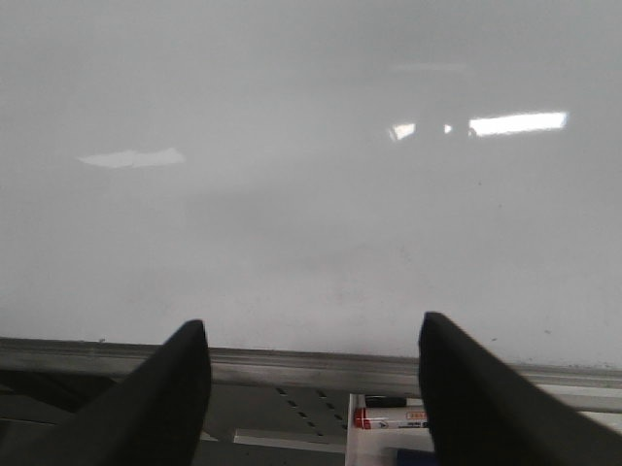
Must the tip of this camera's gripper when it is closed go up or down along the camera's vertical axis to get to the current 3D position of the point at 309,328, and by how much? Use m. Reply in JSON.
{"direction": "down", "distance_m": 0.021}

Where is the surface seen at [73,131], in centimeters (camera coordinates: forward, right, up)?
(24.0, -12.1, 4.6)

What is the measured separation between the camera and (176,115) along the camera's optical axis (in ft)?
0.735

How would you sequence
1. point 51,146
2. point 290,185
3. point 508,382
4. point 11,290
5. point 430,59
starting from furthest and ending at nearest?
point 11,290 > point 51,146 > point 290,185 > point 430,59 > point 508,382

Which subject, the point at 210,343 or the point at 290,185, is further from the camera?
the point at 210,343

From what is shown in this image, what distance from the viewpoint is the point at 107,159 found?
0.239 m

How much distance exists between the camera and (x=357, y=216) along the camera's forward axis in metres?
0.213

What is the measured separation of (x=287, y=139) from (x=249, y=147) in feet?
0.062

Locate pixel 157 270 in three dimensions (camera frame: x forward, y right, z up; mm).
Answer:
(249, -82, -25)

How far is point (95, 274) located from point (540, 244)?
0.221 m

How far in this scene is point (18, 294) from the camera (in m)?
0.277

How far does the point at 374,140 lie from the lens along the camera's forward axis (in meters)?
0.203

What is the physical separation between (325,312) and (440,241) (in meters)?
0.065

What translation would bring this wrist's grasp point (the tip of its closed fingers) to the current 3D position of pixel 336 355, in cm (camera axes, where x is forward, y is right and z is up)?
(11.7, 1.0, -3.4)

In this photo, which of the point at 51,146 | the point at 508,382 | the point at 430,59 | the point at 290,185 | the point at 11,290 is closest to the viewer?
the point at 508,382

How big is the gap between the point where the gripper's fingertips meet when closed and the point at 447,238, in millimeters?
107

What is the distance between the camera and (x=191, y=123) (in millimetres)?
223

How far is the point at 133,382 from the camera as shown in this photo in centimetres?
8.4

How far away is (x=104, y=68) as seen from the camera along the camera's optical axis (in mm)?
228

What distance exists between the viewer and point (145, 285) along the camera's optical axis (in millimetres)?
253

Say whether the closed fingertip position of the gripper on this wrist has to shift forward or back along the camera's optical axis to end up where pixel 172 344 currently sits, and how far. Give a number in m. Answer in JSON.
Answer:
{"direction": "back", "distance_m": 0.019}

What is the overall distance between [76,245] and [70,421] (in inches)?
8.13

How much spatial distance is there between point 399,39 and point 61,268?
0.212m

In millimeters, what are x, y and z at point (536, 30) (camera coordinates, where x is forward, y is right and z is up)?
(177, 82, 71)

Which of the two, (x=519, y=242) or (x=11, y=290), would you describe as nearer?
(x=519, y=242)

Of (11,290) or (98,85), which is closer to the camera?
(98,85)

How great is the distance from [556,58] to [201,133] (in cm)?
15.1
